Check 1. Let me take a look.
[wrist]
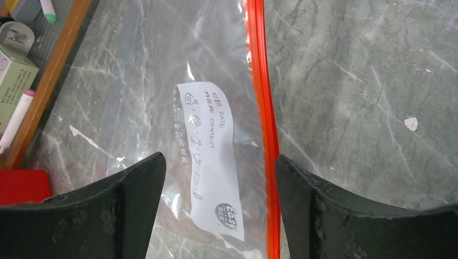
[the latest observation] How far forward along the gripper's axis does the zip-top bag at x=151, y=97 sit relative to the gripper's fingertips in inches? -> 4.9
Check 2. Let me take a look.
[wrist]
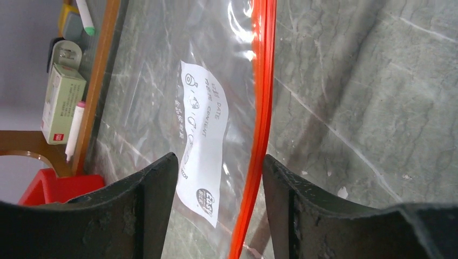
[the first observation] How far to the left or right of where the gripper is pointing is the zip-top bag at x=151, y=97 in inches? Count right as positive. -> -3.4
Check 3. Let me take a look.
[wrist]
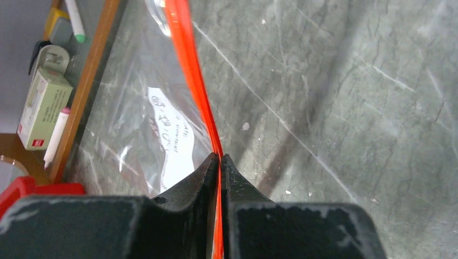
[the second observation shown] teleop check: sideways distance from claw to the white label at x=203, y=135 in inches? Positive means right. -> -0.8
